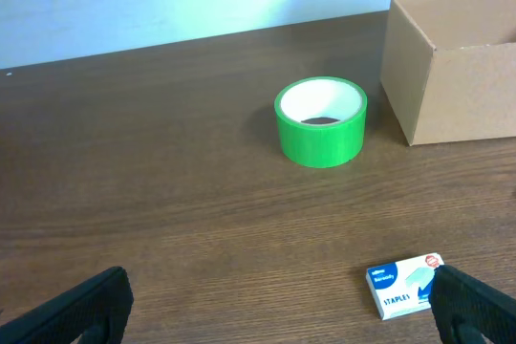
Q: I'm wondering whether the green tape roll is less wide than 4 centimetres.
A: No B: Yes
A: A
